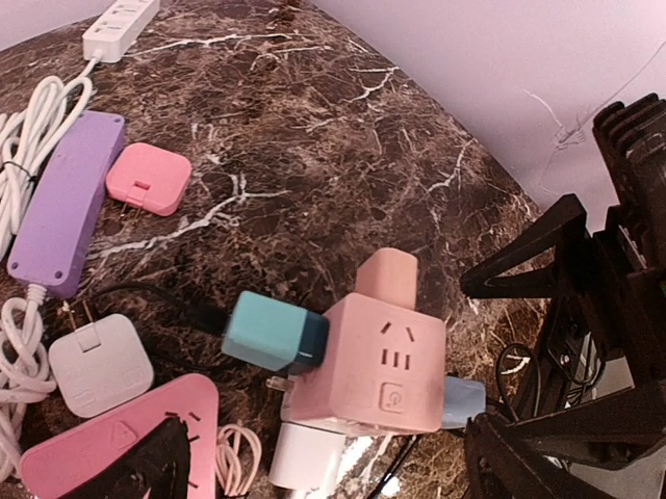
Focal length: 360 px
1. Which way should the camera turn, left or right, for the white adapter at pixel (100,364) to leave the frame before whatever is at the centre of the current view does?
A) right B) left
A
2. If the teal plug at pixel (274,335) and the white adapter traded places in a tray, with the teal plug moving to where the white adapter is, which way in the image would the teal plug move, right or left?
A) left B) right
A
